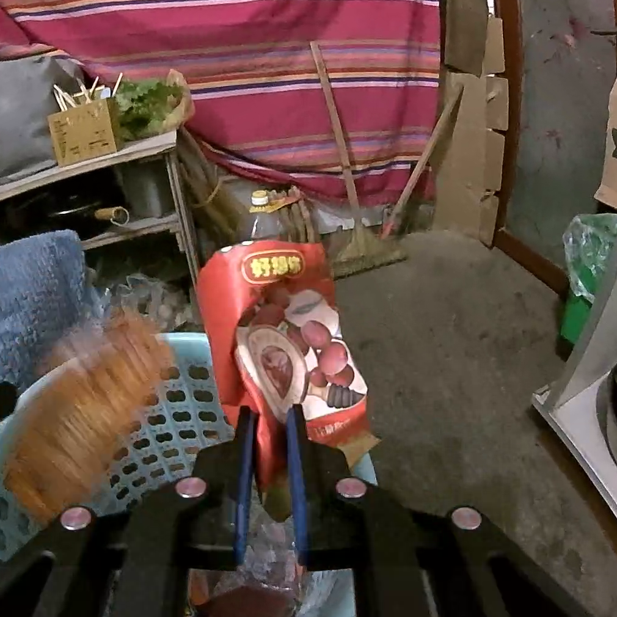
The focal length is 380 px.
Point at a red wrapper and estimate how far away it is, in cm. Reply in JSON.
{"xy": [278, 347], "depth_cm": 13.4}
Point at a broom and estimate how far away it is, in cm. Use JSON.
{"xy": [366, 251], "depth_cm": 128.8}
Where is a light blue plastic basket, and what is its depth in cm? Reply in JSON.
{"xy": [183, 422], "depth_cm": 30.8}
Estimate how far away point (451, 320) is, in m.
1.04
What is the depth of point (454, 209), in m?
1.41
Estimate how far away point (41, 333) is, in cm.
34.4
